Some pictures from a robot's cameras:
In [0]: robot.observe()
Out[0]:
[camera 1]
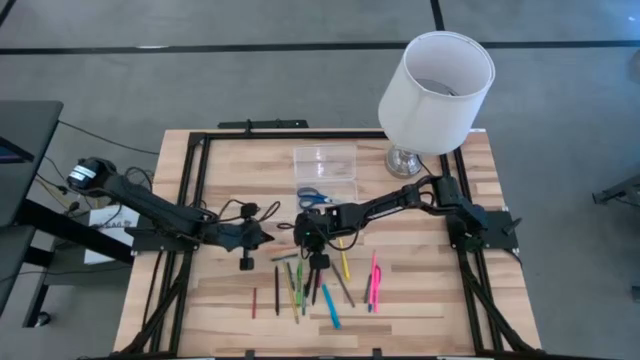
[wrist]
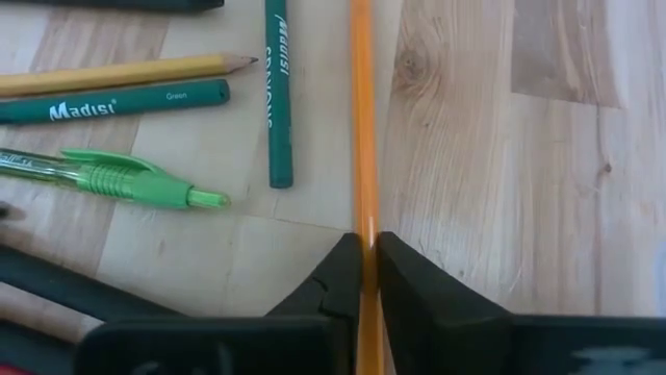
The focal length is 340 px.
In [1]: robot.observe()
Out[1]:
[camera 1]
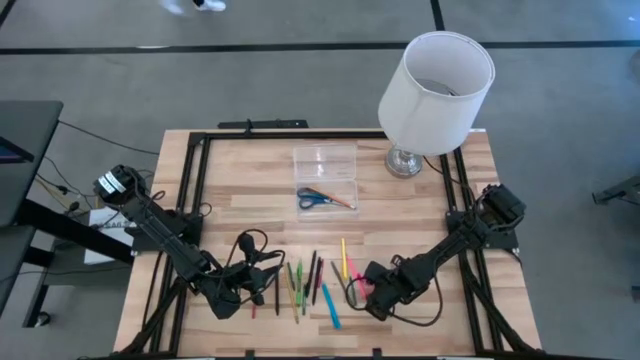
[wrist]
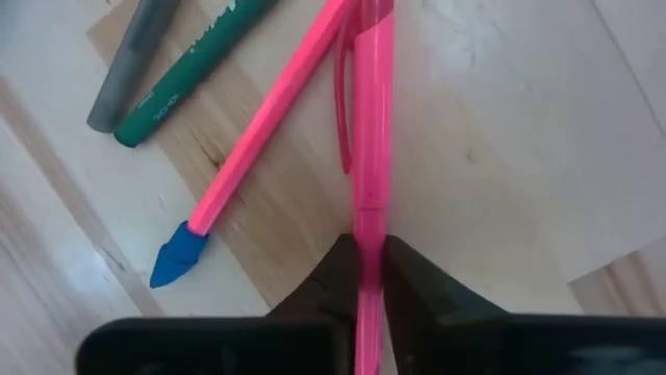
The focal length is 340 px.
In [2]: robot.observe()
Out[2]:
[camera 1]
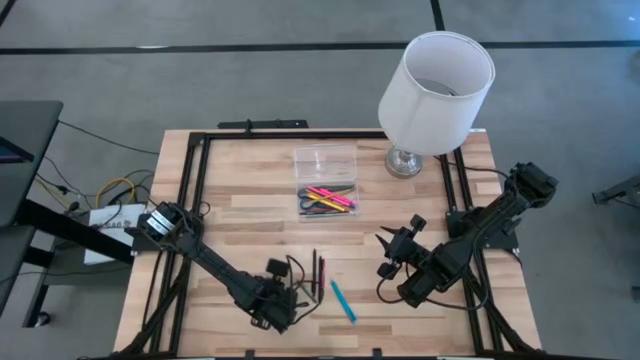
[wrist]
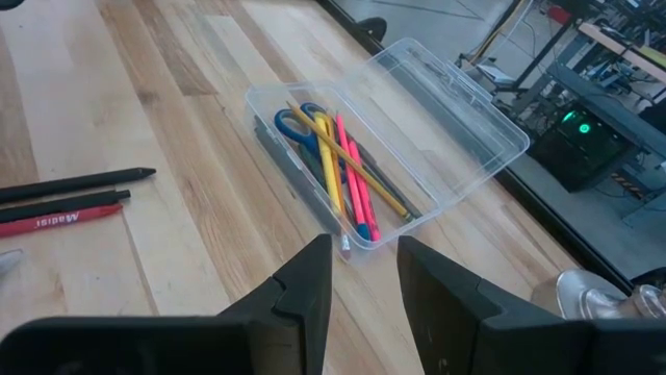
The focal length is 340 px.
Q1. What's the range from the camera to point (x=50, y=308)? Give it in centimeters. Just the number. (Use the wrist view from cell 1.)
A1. 11.1

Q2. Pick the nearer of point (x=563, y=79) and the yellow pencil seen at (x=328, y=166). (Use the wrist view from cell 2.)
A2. yellow pencil seen at (x=328, y=166)

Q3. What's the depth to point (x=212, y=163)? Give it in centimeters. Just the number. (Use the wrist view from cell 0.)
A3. 11.6

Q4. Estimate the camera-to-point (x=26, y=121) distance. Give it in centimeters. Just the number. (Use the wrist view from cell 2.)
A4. 27.4

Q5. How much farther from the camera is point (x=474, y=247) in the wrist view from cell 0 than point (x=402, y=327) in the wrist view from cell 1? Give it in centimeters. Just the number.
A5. 3.7

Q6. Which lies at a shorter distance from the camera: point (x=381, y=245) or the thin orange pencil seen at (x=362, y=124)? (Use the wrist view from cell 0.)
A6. point (x=381, y=245)

